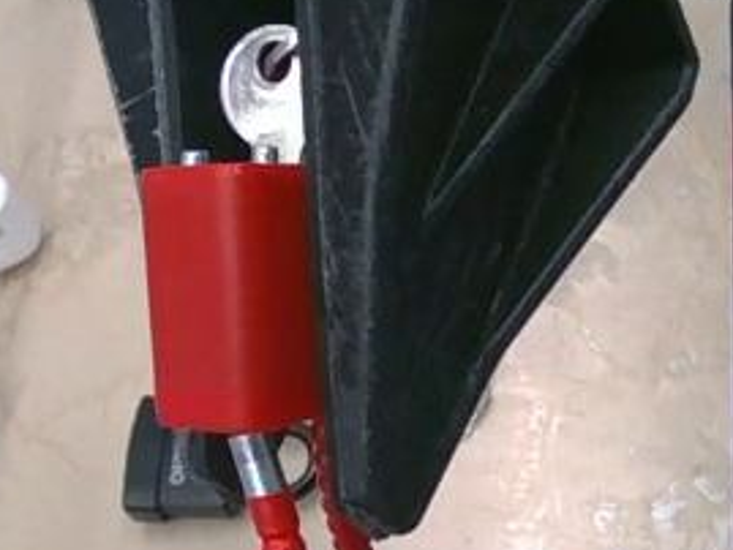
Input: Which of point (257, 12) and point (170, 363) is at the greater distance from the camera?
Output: Point (257, 12) is the farther one.
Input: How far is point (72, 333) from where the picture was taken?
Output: 23.5 in, roughly.
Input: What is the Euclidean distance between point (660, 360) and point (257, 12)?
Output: roughly 15.3 in
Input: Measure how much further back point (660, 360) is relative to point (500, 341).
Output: About 14.2 in.
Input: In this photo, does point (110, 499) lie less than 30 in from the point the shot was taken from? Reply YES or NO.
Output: YES
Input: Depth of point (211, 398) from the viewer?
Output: The camera is 5.2 in from point (211, 398).
